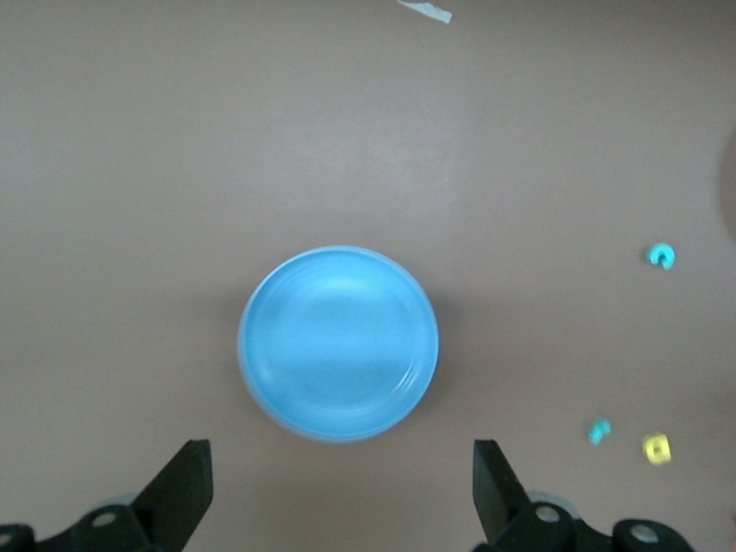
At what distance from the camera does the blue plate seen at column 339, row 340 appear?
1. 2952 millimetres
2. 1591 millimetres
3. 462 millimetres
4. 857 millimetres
3
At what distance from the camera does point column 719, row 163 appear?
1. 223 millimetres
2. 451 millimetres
2
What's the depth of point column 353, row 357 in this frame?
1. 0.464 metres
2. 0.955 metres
1
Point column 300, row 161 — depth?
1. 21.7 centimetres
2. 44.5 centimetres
2
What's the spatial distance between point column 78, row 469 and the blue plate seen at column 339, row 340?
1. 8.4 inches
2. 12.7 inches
2
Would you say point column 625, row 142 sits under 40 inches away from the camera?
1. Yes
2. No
1
